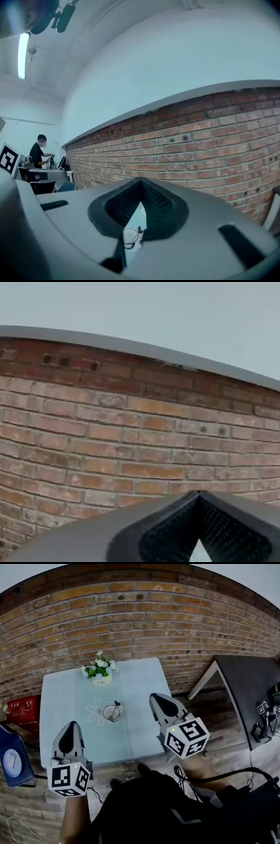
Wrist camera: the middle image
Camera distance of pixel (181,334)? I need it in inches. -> Around 18.7 inches
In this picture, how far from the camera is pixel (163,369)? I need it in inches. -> Around 24.0 inches
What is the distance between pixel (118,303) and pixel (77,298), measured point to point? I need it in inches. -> Around 5.4 inches
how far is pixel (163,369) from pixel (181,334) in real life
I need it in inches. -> Around 6.4 inches
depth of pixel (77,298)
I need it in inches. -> Around 18.8 inches
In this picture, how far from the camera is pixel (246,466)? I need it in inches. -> Around 23.1 inches
